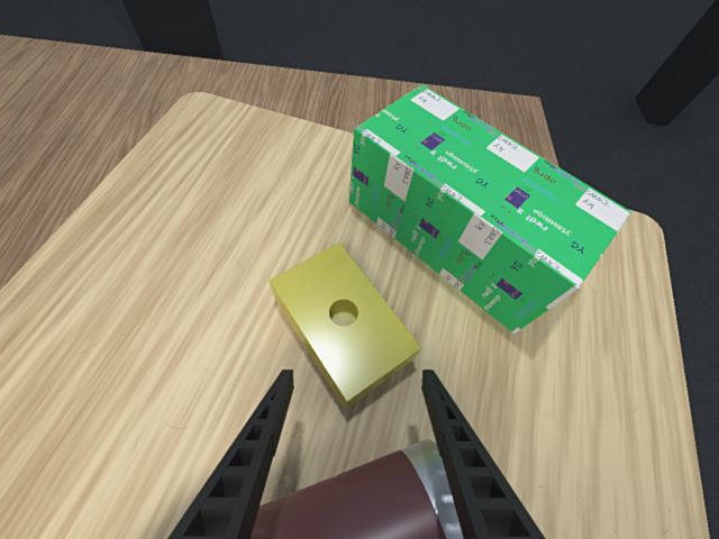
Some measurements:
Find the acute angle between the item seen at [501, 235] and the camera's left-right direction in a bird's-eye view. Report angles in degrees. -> 44
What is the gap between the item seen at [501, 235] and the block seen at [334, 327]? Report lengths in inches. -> 1.8
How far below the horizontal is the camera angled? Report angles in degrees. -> 61
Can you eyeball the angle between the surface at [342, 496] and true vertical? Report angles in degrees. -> 40
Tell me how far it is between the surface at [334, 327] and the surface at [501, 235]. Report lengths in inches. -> 4.2
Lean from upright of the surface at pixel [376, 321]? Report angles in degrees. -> 90
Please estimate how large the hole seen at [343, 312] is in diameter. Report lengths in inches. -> 0.7
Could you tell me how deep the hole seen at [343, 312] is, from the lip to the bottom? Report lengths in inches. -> 0.5
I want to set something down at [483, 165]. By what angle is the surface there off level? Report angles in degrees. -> 0
